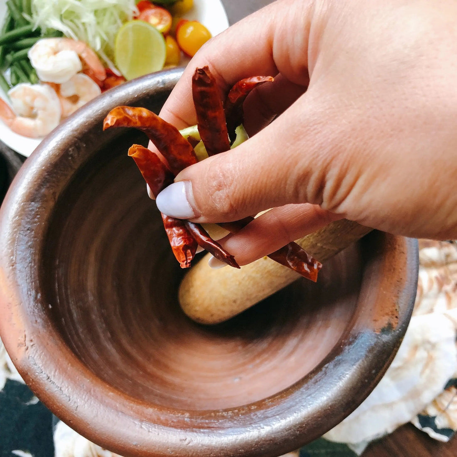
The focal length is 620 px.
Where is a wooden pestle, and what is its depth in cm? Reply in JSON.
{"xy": [256, 275], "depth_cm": 33.3}
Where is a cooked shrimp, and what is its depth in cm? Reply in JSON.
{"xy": [63, 59], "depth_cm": 47.2}
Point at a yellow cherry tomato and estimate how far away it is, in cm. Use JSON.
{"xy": [192, 36], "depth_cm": 49.7}
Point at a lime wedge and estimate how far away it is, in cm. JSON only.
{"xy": [139, 49], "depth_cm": 49.9}
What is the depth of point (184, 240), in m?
0.28
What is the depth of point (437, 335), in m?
0.39
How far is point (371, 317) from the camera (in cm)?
29.4
